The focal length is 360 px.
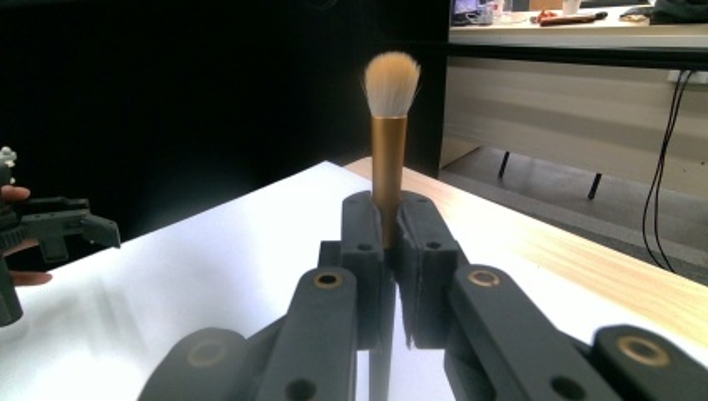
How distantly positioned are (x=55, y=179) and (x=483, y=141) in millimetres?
1570

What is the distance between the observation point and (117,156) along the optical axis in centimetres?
103.2

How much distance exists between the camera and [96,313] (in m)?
0.379

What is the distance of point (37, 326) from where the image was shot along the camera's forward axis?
0.371m

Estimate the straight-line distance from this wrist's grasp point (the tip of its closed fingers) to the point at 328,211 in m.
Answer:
0.390

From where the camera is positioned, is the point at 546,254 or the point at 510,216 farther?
the point at 510,216

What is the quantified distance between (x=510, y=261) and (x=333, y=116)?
1225 mm

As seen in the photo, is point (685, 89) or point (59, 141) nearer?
point (59, 141)

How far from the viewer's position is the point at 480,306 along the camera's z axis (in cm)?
6.1

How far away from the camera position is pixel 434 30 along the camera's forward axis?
1.218 meters

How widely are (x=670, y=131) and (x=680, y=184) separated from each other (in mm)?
200

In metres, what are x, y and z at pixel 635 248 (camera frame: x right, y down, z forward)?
(1.019, 0.169, 1.295)

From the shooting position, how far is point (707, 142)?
1054 mm

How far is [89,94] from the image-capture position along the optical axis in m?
0.948

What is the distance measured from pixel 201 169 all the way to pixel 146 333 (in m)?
0.931

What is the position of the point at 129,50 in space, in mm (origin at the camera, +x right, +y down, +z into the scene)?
(-607, -409, 978)

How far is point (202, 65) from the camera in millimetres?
1111

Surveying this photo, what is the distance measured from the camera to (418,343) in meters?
0.082

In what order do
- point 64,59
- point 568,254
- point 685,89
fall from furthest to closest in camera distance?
point 685,89 → point 64,59 → point 568,254

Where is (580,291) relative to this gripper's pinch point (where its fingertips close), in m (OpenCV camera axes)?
(0.196, 0.073, 0.211)

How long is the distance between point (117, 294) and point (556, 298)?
0.450 meters

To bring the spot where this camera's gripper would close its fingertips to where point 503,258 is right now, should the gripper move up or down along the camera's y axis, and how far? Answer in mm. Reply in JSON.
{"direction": "down", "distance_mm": 51}

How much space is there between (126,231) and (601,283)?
1207mm

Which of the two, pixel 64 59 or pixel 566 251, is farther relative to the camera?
pixel 64 59

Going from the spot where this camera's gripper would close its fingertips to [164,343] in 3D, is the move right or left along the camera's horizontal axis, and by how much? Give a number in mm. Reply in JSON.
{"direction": "left", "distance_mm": 183}

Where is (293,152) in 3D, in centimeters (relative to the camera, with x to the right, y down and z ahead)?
(-23.0, -18.8, 140.8)

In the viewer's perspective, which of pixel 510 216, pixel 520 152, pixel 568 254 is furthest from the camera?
pixel 520 152
